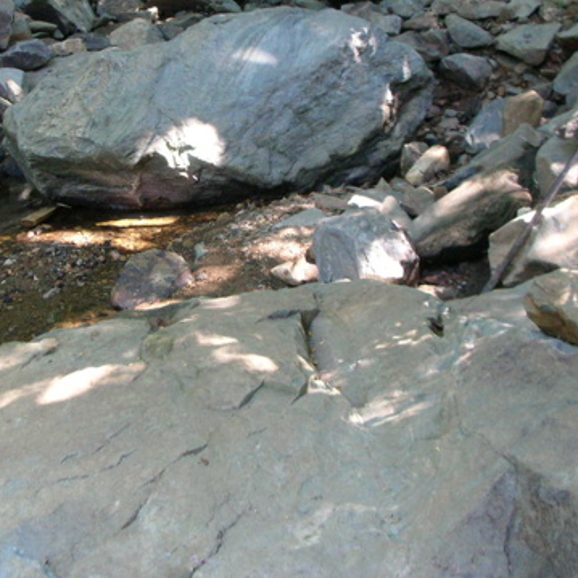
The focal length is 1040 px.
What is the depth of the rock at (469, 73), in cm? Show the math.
Opposite edges: (439, 63), (492, 74)
Physical size ≈ 25.3 cm
Size in the image = sqrt((492 - 439)^2 + (74 - 63)^2) = 54 px
Distance = focal length * physical size / size in the image = 1040 * 25.3 / 54 = 487.3 cm
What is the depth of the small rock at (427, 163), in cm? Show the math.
Opposite edges: (407, 183), (448, 149)
Physical size ≈ 20.2 cm
Size in the image = sqrt((448 - 407)^2 + (183 - 149)^2) = 53 px
Distance = focal length * physical size / size in the image = 1040 * 20.2 / 53 = 396.4 cm
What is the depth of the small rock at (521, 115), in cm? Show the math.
Opposite edges: (538, 92), (503, 135)
Physical size ≈ 22.7 cm
Size in the image = sqrt((538 - 503)^2 + (135 - 92)^2) = 55 px
Distance = focal length * physical size / size in the image = 1040 * 22.7 / 55 = 429.2 cm
